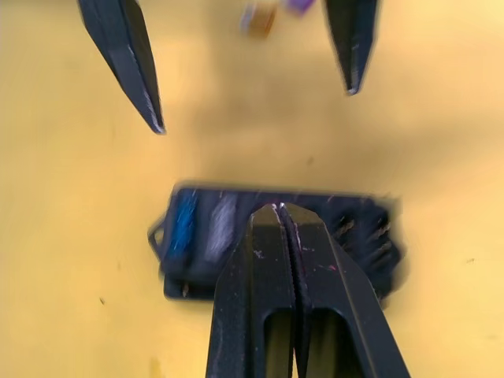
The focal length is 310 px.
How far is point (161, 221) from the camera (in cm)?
14.5
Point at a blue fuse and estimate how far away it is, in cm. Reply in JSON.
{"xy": [183, 232], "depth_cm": 12.5}
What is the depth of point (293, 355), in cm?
6.0
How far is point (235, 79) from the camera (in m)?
0.173
